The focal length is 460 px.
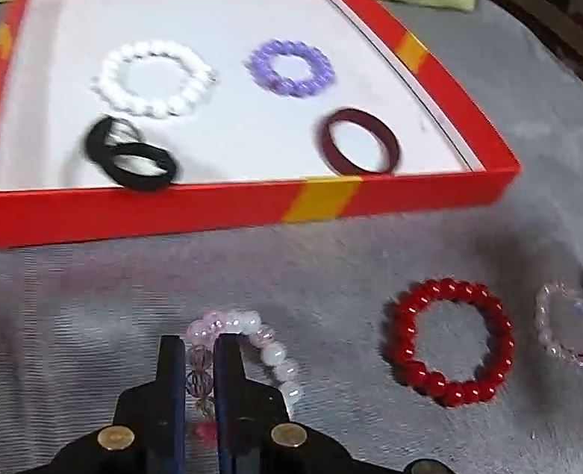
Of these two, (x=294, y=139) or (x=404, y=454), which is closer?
(x=404, y=454)

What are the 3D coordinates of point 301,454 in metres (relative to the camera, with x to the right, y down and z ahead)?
(0.003, 0.038, 0.075)

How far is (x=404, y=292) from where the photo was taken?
0.190m

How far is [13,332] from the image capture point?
0.439 ft

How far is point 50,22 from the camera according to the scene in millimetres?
255

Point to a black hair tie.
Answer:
(131, 153)

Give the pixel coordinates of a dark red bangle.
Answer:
[361, 141]

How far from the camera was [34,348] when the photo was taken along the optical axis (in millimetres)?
133

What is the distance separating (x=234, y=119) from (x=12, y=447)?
0.178 m

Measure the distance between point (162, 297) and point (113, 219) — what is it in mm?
34

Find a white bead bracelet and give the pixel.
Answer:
(155, 78)

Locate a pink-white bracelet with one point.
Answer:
[266, 353]

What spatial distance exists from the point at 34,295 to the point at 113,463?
100 millimetres

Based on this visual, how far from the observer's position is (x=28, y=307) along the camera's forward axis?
0.141 m

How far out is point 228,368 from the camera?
0.101 m

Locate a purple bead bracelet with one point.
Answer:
[290,66]

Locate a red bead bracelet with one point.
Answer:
(450, 341)

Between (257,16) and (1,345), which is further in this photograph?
(257,16)

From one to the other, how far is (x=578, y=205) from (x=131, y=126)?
30.2 cm

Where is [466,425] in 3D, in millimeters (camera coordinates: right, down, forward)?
(72, 72, 160)

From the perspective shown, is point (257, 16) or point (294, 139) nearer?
point (294, 139)

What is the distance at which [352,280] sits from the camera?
18.7cm

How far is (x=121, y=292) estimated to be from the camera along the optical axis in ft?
0.512
